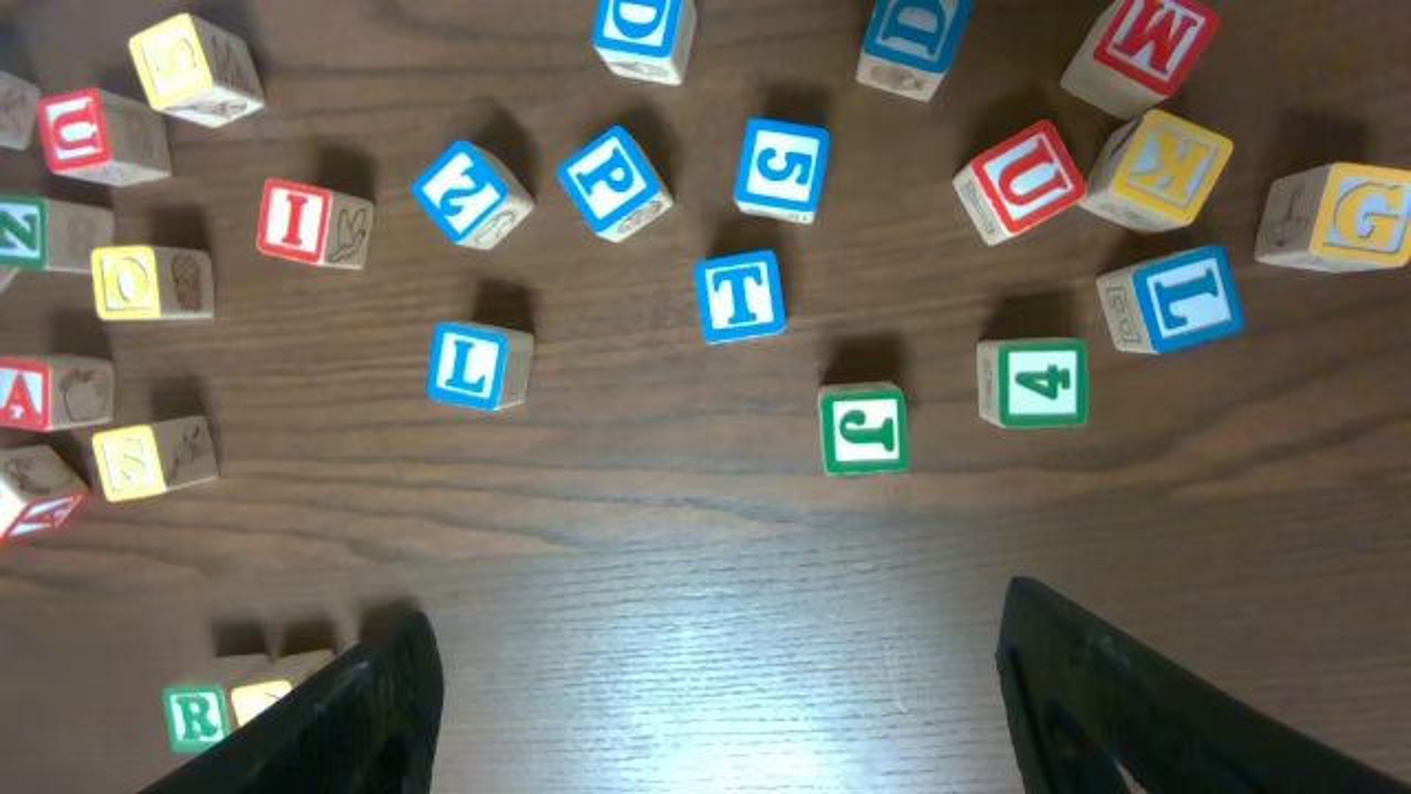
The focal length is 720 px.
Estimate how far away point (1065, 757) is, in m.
0.081
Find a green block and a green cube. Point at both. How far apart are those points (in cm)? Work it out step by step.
Green block: at (192, 704), depth ≈ 31.1 cm
Green cube: at (860, 409), depth ≈ 25.9 cm
Difference across the image ≈ 31.0 cm
Depth difference = 31.1 - 25.9 = 5.2 cm
Total distance = sqrt(difference across the image^2 + depth difference^2) = sqrt(31.0^2 + 5.2^2) = 31.4 cm
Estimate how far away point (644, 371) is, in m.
0.299
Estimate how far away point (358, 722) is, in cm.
7.4
